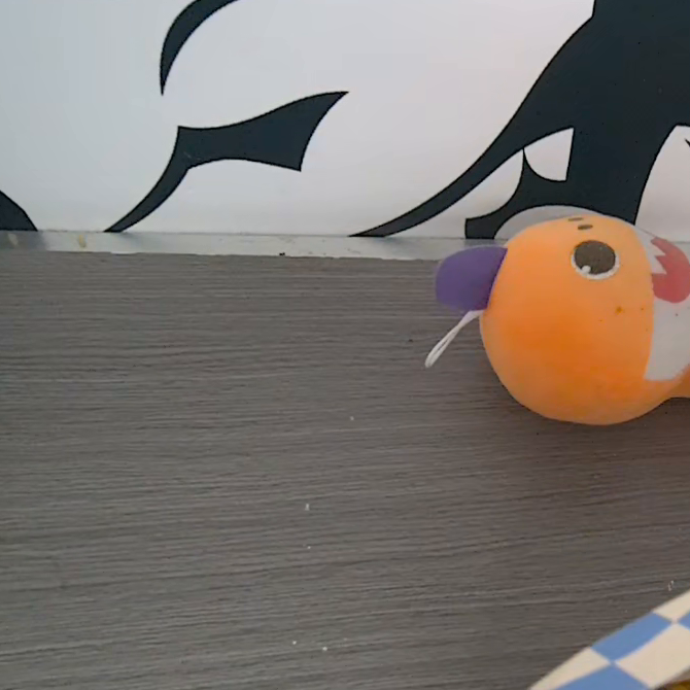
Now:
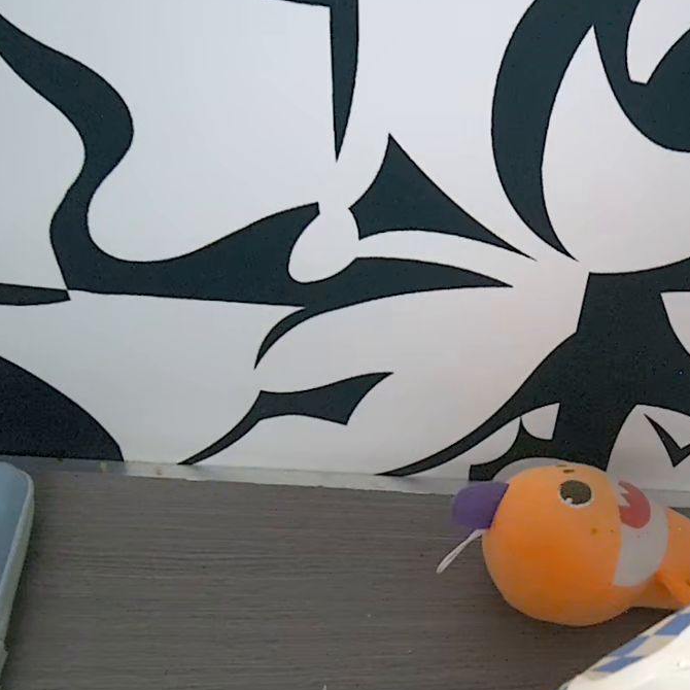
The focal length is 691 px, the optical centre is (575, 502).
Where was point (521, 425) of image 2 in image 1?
[525, 162]
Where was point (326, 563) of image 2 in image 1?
[296, 356]
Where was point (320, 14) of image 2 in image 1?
out of view
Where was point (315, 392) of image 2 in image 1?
[250, 125]
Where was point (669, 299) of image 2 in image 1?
out of view
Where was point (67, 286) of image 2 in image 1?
out of view
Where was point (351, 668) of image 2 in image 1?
[335, 483]
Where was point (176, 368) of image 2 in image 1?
[59, 98]
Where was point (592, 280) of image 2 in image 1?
out of view
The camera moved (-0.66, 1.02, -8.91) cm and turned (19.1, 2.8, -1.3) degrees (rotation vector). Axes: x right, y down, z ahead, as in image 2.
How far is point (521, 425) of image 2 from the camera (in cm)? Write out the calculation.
In image 1: (525, 162)
Lens distortion: small, but non-square pixels can throw off triangulation
Estimated depth ≈ 56.3 cm
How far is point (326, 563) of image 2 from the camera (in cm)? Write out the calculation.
In image 1: (296, 356)
Lens distortion: small, but non-square pixels can throw off triangulation
Estimated depth ≈ 49.0 cm
